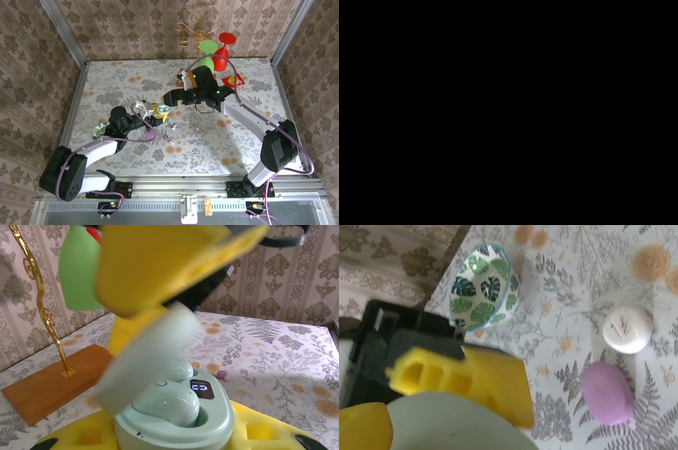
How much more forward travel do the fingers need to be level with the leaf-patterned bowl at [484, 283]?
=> about 38.3 cm
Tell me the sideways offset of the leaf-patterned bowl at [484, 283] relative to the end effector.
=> left: 8.3 cm
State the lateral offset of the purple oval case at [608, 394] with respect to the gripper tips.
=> right: 6.2 cm
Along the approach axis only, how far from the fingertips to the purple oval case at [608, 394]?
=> about 16.4 cm
